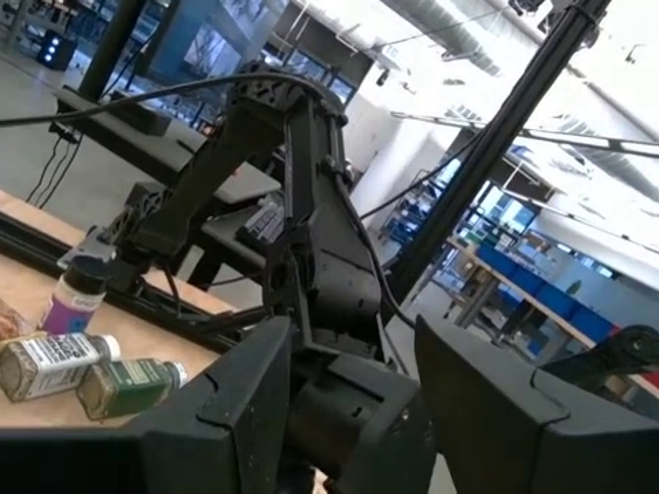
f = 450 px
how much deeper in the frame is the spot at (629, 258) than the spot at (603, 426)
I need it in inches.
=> 192.5 inches
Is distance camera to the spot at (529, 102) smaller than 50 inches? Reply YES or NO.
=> YES
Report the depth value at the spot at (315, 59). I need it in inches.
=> 196.5 inches
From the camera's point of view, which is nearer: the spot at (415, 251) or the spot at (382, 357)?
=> the spot at (382, 357)
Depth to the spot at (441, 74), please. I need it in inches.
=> 194.9 inches
